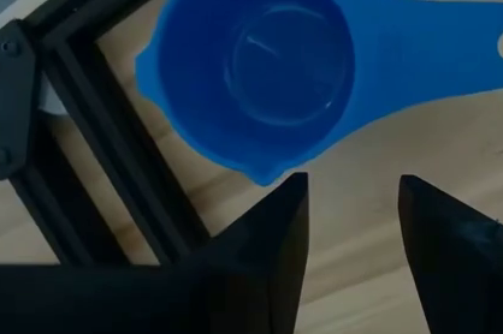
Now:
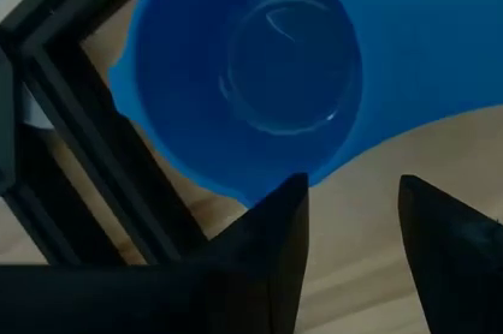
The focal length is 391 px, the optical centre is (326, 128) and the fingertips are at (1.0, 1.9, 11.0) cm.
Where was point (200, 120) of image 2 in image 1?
[210, 108]
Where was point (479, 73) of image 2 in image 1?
[448, 69]
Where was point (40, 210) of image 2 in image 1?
[46, 192]
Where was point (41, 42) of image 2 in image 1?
[63, 36]
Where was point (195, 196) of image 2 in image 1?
[194, 183]
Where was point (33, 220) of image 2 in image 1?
[37, 202]
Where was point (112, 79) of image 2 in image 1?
[138, 67]
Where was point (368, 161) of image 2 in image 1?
[352, 150]
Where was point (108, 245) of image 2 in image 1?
[105, 230]
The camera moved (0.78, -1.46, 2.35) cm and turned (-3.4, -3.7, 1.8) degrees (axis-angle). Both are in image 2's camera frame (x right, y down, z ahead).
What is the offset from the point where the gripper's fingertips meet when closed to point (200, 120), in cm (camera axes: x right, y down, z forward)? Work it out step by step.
Same point in image 1: (210, 108)
Lens distortion: small
Without the rotation = (210, 108) rotated by (3.4, 3.7, -1.8) degrees = (236, 88)
Shift in x = 236 - 200 = 36 px
Pixels from centre = 236 - 326 = -90 px
Depth = (focal length × move right - pixels from centre × move ahead) / shift = (391 × 0.78 - (-90) × 2.35) / 36 = (304.98 - (-211.5)) / 36 = 516.48 / 36 = 14.3 cm
Right of the camera = (x - centre x) × depth / focal length = (200 - 326) × 14.3 / 391 = -4.6 cm
Down from the camera = (y - centre y) × depth / focal length = (120 - 128) × 14.3 / 391 = -0.3 cm
From the fingertips = (right, down, depth) - fingertips = (-4.6, -0.3, 14.3) - (1.0, 1.9, 11.0) = (-5.6, -2.2, 3.3) cm
Is that point where the fingertips would close? no
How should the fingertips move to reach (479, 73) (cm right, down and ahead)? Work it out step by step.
Same point in image 1: (448, 69)
Lens distortion: small
Without the rotation = (448, 69) rotated by (3.4, 3.7, -1.8) degrees = (476, 39)
Shift in y = 39 - 73 = -34 px
Pixels from centre = 39 - 128 = -89 px
Depth = (focal length × move down - pixels from centre × move ahead) / shift = (391 × (-1.46) - (-89) × 2.35) / (-34) = (-570.86 - (-209.15)) / (-34) = -361.71 / (-34) = 10.6 cm
Right of the camera = (x - centre x) × depth / focal length = (479 - 326) × 10.6 / 391 = 4.1 cm
Down from the camera = (y - centre y) × depth / focal length = (73 - 128) × 10.6 / 391 = -1.5 cm
From the fingertips = (right, down, depth) - fingertips = (4.1, -1.5, 10.6) - (1.0, 1.9, 11.0) = (3.1, -3.4, -0.4) cm
Is that point where the fingertips would close? no
